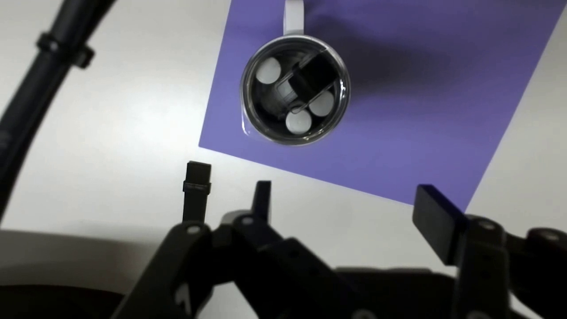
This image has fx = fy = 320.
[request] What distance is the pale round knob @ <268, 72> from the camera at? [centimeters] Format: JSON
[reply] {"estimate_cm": 25.1}
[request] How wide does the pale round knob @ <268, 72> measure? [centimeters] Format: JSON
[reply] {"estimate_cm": 1.7}
